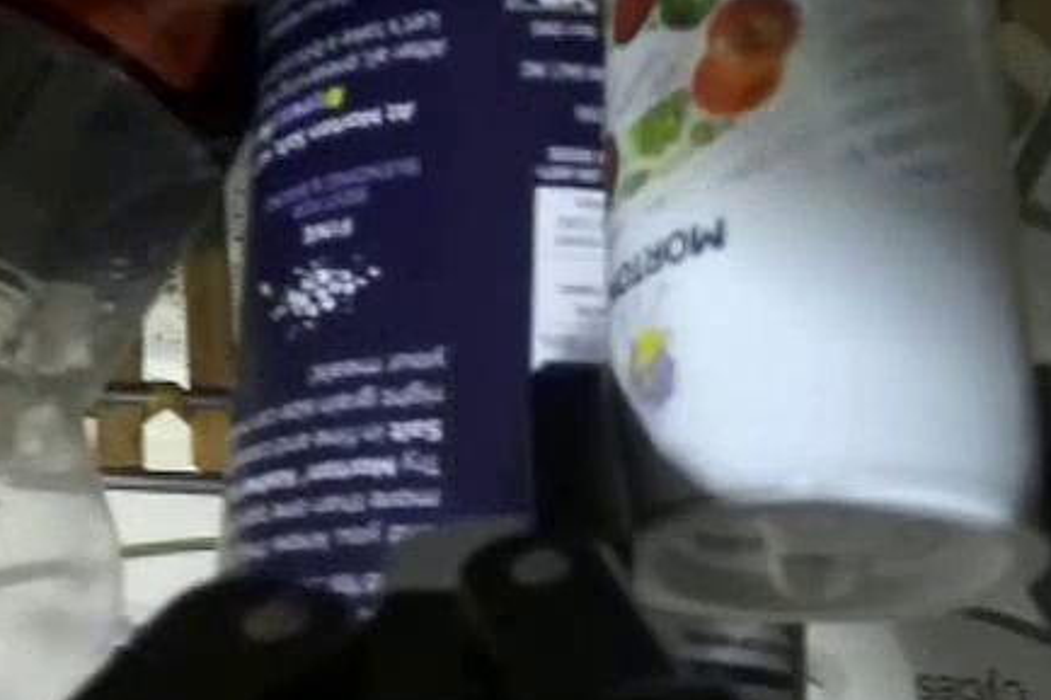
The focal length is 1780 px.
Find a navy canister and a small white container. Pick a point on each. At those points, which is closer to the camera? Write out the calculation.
Navy canister: at (412, 202), depth ≈ 23.5 cm
Small white container: at (814, 151), depth ≈ 15.9 cm
Depths: 15.9 < 23.5
Answer: small white container
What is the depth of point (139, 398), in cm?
30.1
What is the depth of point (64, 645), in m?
0.206
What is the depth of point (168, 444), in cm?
30.3
